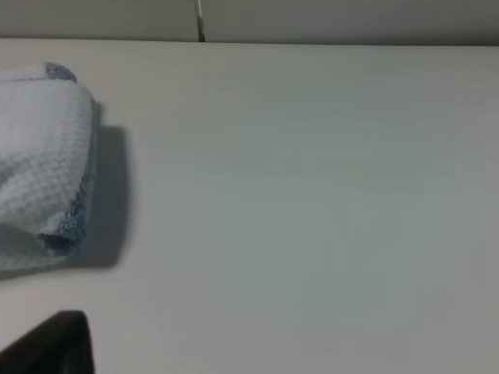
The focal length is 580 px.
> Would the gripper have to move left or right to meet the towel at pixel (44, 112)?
I'm going with left.
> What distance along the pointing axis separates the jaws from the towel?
Approximately 361 mm.
